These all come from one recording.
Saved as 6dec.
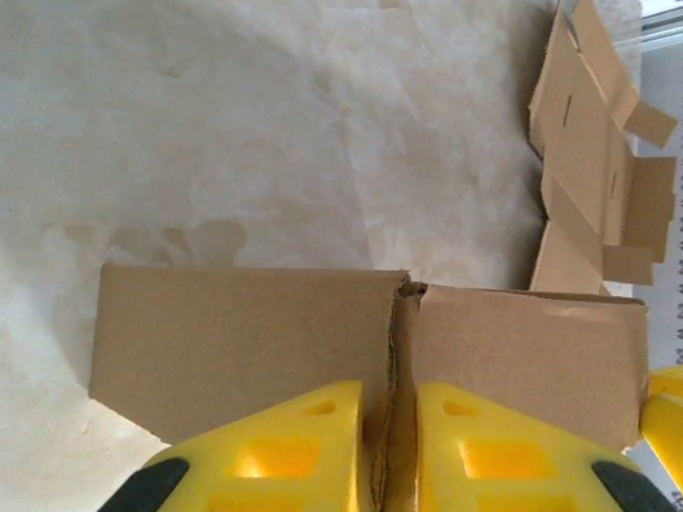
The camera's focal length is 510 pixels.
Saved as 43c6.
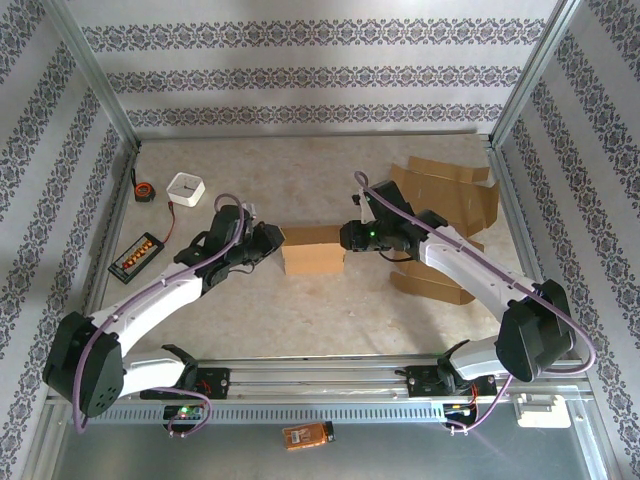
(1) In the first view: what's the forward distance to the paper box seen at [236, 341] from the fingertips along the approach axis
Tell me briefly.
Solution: 3.0 centimeters more.
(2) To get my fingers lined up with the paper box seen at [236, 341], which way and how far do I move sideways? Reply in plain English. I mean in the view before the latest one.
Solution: For the paper box seen at [236, 341]: 3.7 centimeters to the left.
